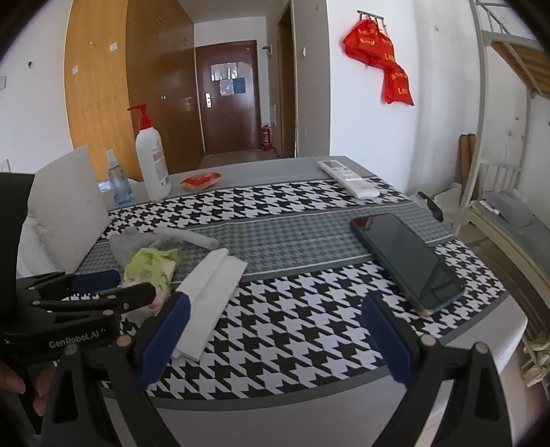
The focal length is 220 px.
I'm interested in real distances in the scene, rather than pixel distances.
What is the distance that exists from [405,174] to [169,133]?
7.073ft

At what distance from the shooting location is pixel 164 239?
0.244 m

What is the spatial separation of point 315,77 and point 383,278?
156.2cm

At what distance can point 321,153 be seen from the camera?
1476 millimetres

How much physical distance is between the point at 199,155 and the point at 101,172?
7.196 ft

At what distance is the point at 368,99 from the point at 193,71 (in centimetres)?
301.0

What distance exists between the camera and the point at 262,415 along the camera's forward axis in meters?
0.104

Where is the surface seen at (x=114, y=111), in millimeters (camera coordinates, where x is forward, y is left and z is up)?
(1026, 1061, 757)

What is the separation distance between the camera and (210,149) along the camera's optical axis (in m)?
3.648

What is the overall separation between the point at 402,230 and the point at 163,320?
10.98 inches

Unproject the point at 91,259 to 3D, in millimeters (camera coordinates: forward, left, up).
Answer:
(247, 282, -52)

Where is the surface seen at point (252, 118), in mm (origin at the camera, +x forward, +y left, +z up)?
(3491, 380, 1822)

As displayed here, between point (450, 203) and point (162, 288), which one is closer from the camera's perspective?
point (162, 288)

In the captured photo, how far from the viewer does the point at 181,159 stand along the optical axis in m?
2.266

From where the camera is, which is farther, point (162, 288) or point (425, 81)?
point (425, 81)

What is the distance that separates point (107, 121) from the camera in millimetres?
1047

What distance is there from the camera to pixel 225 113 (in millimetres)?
3372

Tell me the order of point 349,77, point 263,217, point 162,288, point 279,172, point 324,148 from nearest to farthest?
1. point 162,288
2. point 263,217
3. point 279,172
4. point 349,77
5. point 324,148

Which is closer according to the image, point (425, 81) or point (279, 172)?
point (279, 172)

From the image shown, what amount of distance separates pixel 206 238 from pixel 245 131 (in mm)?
3733

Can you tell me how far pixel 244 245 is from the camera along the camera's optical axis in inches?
10.42

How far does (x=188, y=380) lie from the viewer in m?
0.125

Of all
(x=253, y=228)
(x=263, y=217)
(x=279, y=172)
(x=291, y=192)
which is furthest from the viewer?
(x=279, y=172)
